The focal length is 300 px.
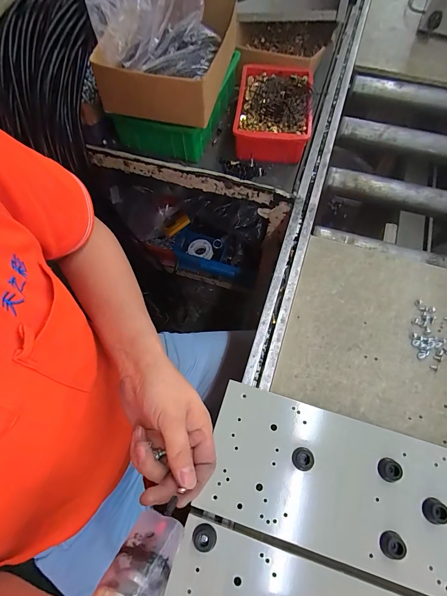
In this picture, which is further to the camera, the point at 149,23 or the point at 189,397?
the point at 149,23

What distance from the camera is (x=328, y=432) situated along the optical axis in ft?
1.187

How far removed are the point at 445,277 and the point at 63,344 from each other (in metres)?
0.552

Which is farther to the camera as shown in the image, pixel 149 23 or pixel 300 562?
pixel 149 23

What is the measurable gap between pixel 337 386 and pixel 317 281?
164 mm

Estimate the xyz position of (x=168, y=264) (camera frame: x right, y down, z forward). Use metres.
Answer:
(-0.173, -0.102, 0.967)

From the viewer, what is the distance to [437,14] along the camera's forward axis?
0.750 metres

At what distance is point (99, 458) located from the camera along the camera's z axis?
0.363 m

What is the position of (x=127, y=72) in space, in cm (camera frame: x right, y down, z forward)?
(-13.5, -31.3, 44.9)

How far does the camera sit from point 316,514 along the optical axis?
32.5 centimetres

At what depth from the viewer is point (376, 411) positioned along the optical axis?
0.397m

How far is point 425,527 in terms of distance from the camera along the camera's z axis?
317 millimetres

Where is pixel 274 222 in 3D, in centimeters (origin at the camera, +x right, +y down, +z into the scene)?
(10.1, -14.6, 61.5)

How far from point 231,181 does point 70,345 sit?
406mm

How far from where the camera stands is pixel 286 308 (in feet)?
1.524

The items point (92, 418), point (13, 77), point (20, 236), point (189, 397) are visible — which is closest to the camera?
point (20, 236)

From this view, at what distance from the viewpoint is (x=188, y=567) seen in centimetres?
30.3

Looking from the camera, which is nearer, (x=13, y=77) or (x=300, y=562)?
(x=300, y=562)

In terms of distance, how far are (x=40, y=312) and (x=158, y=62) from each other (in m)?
0.475

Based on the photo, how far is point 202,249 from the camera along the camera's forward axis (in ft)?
3.092

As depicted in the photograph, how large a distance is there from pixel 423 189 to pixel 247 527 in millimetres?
633

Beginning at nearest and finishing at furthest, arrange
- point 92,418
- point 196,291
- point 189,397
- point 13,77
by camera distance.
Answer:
point 189,397 < point 92,418 < point 13,77 < point 196,291

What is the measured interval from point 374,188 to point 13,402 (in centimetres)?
65.0
